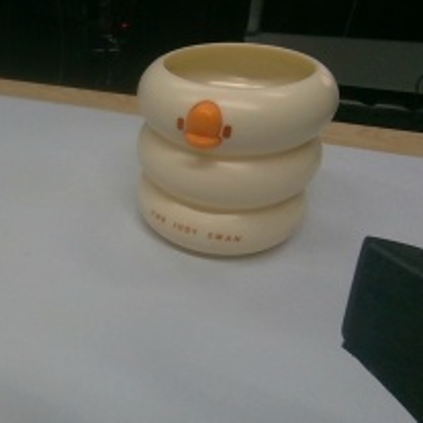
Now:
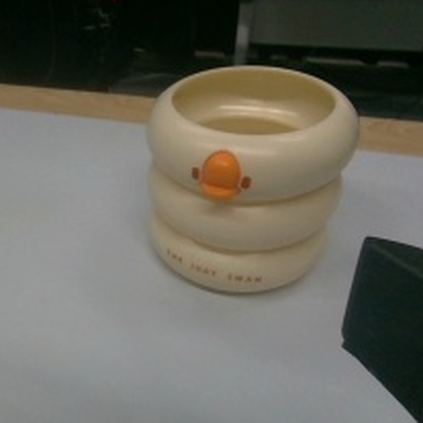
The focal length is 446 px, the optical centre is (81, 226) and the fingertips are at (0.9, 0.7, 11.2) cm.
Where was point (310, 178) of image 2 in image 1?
[290, 134]
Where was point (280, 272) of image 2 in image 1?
[261, 234]
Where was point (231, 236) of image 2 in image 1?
[213, 191]
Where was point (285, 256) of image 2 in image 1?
[265, 217]
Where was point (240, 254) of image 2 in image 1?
[221, 213]
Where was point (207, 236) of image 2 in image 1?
[189, 192]
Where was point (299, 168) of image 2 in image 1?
[278, 122]
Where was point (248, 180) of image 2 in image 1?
[229, 129]
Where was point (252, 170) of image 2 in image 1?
[233, 120]
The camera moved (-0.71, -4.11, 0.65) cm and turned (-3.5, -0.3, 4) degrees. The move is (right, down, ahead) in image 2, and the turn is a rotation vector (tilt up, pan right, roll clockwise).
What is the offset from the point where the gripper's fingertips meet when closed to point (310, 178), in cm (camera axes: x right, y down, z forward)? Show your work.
Match in image 1: (290, 134)
Lens distortion: small
Without the rotation = (290, 134) rotated by (3.5, 0.3, -4) degrees = (288, 90)
Shift in y = 90 − 178 = -88 px
Pixels from centre = 90 − 226 = -136 px
Depth = (focal length × move down − pixels from centre × move ahead) ÷ shift = (446 × (-4.11) − (-136) × 0.65) ÷ (-88) = (-1833.06 − (-88.4)) ÷ (-88) = -1744.66 ÷ (-88) = 19.8 cm
Right of the camera = (x − centre x) × depth ÷ focal length = (310 − 81) × 19.8 ÷ 446 = 10.2 cm
Down from the camera = (y − centre y) × depth ÷ focal length = (178 − 226) × 19.8 ÷ 446 = -2.1 cm
From the fingertips = (right, down, depth) − fingertips = (10.2, -2.1, 19.8) − (0.9, 0.7, 11.2) = (9.3, -2.8, 8.6) cm
If I closed now, would that point be between the fingertips? no
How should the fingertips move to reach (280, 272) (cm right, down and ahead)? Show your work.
Match in image 1: (261, 234)
Lens distortion: small
Without the rotation = (261, 234) rotated by (3.5, 0.3, -4) degrees = (263, 194)
Shift in y = 194 − 272 = -78 px
Pixels from centre = 194 − 226 = -32 px
Depth = (focal length × move down − pixels from centre × move ahead) ÷ shift = (446 × (-4.11) − (-32) × 0.65) ÷ (-78) = (-1833.06 − (-20.8)) ÷ (-78) = -1812.26 ÷ (-78) = 23.2 cm
Right of the camera = (x − centre x) × depth ÷ focal length = (280 − 81) × 23.2 ÷ 446 = 10.4 cm
Down from the camera = (y − centre y) × depth ÷ focal length = (272 − 226) × 23.2 ÷ 446 = 2.4 cm
From the fingertips = (right, down, depth) − fingertips = (10.4, 2.4, 23.2) − (0.9, 0.7, 11.2) = (9.5, 1.7, 12.0) cm
If I closed now, would that point be between the fingertips? no
